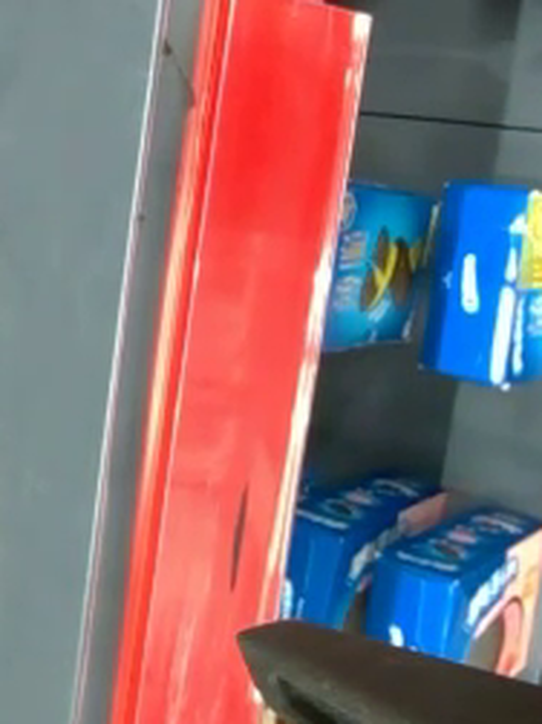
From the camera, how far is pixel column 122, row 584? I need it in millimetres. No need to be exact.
It's about 222 mm away.
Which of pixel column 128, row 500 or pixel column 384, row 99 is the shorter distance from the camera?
Pixel column 128, row 500, it seems.
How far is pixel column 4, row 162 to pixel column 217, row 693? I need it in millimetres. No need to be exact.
139 mm
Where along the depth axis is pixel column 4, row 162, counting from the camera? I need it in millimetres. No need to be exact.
Somewhere near 225 mm.
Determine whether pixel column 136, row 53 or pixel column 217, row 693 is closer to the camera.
Pixel column 136, row 53 is nearer.
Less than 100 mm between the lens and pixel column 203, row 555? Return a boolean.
False
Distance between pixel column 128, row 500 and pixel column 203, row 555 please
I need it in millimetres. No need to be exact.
It comes to 23 mm.
